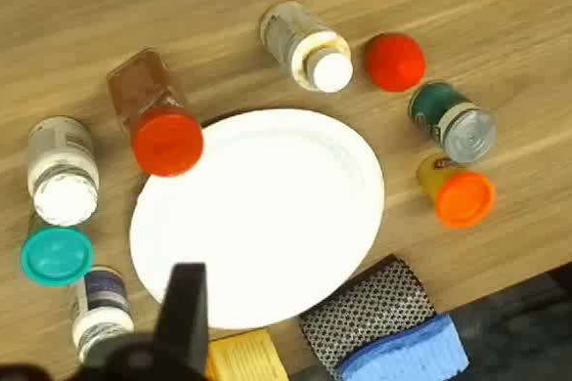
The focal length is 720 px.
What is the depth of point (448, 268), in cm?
71.2
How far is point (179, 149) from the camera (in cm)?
44.0
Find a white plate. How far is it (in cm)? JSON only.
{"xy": [269, 213], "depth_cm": 61.6}
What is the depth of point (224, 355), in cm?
65.1
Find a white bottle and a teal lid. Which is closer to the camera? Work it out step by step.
White bottle: pixel (308, 47), depth: about 46.5 cm
Teal lid: pixel (56, 252), depth: about 51.7 cm
Depths: 46.5 < 51.7
Closer: white bottle
